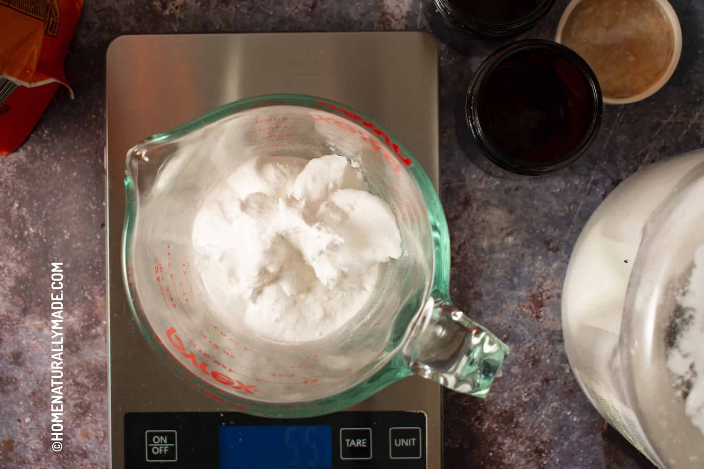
(1) Find the true width of the glass measuring cup.
Options: 35 millimetres | 269 millimetres | 69 millimetres | 136 millimetres
Solution: 136 millimetres
(2) Which is further into the scene, the glass bowl of dark liquid at column 534, row 107 or the measuring cup handle?
Options: the glass bowl of dark liquid | the measuring cup handle
Solution: the glass bowl of dark liquid
(3) Width of the glass bowl of dark liquid at column 534, row 107 please.
Options: 39 millimetres | 68 millimetres
Solution: 68 millimetres
